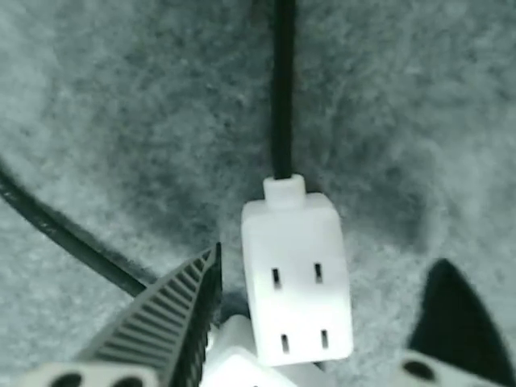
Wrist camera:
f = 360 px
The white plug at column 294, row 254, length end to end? ~5.7 cm
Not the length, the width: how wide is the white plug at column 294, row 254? ~2.9 cm
